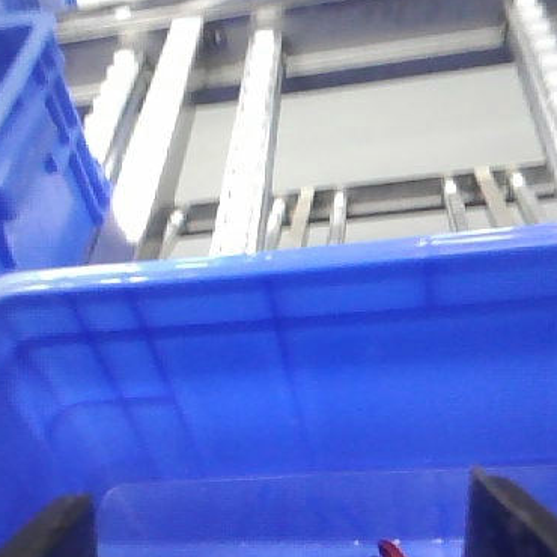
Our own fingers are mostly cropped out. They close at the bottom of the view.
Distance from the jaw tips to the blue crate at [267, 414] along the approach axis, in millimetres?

Roughly 256 millimetres.

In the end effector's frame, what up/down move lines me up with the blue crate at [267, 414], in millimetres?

105 millimetres down.

